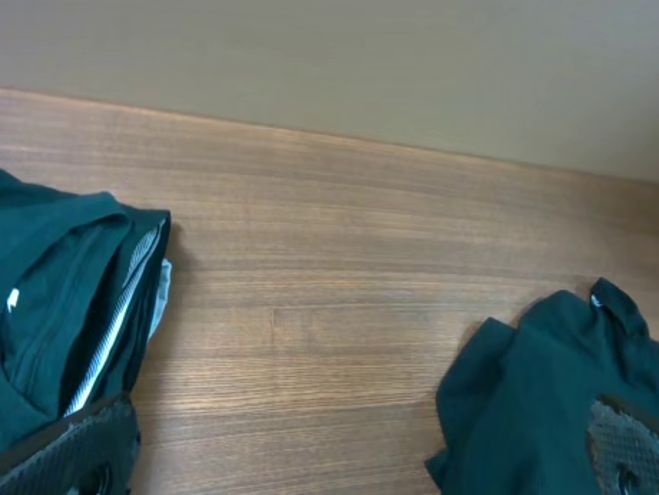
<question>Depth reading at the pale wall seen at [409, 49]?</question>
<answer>21.7 inches</answer>
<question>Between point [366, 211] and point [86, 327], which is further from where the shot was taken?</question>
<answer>point [366, 211]</answer>
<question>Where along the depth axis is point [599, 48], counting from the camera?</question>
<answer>22.5 inches</answer>
